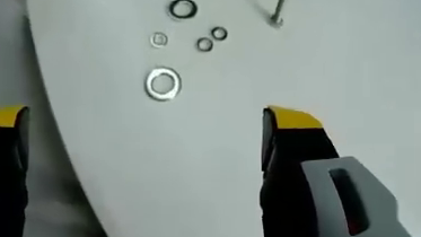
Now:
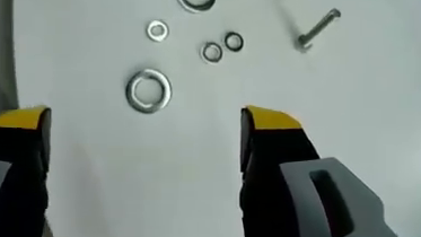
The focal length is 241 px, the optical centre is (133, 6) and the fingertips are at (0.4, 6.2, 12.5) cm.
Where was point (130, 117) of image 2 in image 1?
[151, 107]
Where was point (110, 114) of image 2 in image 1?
[133, 111]
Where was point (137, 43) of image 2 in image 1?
[144, 52]
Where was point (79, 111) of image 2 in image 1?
[109, 115]
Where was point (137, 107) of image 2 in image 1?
[155, 98]
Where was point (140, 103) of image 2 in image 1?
[157, 94]
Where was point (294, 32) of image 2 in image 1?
[266, 14]
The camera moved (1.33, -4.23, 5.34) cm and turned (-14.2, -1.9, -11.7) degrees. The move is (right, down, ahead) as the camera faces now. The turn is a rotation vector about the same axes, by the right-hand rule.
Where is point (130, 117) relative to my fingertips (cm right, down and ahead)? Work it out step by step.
Same point in image 1: (151, 107)
Lens distortion: large, but it mostly cancels out here
Corrected for the turn = (151, 107) rotated by (14.2, 1.9, 11.7) degrees = (144, 45)
Disparity in y = 45 - 117 = -72 px
Pixels from centre = 45 - 6 = 39 px
Depth = (focal length * move down - pixels from centre * move ahead) / disparity = (241 * (-4.23) - 39 * 5.34) / (-72) = (-1019.43 - 208.26) / (-72) = -1227.69 / (-72) = 17.1 cm
Right of the camera ≈ -0.3 cm
Down from the camera ≈ 8.5 cm
From the fingertips = (right, down, depth) - fingertips = (-0.3, 8.5, 17.1) - (0.4, 6.2, 12.5) = (-0.7, 2.3, 4.6) cm
Is that point where the fingertips would close? no
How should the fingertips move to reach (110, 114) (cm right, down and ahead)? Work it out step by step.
Same point in image 1: (133, 111)
Lens distortion: large, but it mostly cancels out here
Corrected for the turn = (133, 111) rotated by (14.2, 1.9, 11.7) degrees = (127, 45)
Disparity in y = 45 - 114 = -69 px
Pixels from centre = 45 - 6 = 39 px
Depth = (focal length * move down - pixels from centre * move ahead) / disparity = (241 * (-4.23) - 39 * 5.34) / (-69) = (-1019.43 - 208.26) / (-69) = -1227.69 / (-69) = 17.8 cm
Right of the camera ≈ -1.9 cm
Down from the camera ≈ 8.6 cm
From the fingertips = (right, down, depth) - fingertips = (-1.9, 8.6, 17.8) - (0.4, 6.2, 12.5) = (-2.3, 2.4, 5.3) cm
Is that point where the fingertips would close? no
